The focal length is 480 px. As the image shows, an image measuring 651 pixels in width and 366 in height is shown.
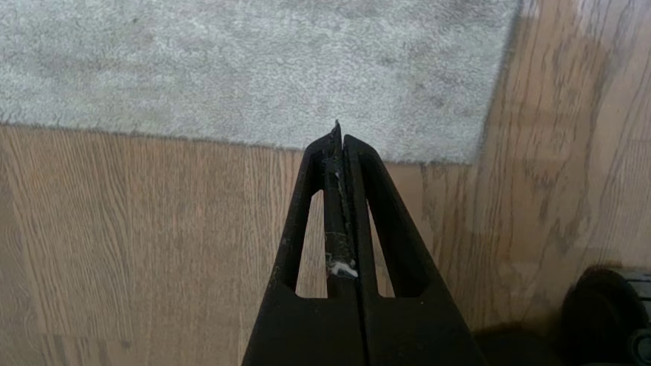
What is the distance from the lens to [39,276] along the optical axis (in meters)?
0.556

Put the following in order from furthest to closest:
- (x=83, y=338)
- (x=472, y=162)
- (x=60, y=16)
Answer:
(x=83, y=338) → (x=472, y=162) → (x=60, y=16)

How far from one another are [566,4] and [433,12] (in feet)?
0.400

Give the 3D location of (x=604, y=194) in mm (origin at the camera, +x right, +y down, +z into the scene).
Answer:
(292, 12, 519)

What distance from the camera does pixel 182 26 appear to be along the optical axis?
0.427 meters

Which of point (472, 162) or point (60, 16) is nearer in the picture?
point (60, 16)

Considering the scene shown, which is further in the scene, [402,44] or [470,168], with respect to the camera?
[470,168]

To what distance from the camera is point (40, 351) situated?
1.994 ft

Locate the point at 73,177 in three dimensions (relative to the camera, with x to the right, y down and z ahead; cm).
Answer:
(-27.3, -0.6, 49.9)

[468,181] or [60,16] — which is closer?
[60,16]

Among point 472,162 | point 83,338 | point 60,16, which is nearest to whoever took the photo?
point 60,16

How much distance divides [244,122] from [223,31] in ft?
0.288

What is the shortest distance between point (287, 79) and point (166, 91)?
0.117m

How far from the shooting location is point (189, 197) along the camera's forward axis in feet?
1.677

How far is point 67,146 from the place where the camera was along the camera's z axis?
48.4 centimetres

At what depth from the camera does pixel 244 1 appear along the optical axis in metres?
0.419

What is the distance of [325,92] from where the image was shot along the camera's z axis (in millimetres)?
452

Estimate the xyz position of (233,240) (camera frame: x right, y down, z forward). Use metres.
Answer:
(-0.105, 0.066, 0.535)

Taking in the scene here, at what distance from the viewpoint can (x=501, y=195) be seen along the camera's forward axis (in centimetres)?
51.8

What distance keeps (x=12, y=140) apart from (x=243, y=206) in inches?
9.91

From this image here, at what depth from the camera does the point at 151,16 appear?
42.2 centimetres

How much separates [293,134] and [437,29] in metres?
0.164

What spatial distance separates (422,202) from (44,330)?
498mm
